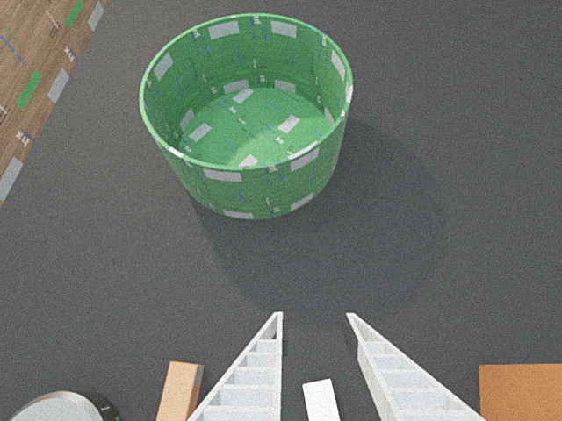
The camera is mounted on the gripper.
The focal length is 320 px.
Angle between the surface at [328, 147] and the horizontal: 90 degrees
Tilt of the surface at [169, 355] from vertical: 90 degrees
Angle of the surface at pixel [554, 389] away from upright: 0 degrees
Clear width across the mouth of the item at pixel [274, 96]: 182 mm
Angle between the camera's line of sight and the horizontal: 64 degrees
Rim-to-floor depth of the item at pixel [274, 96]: 93 mm
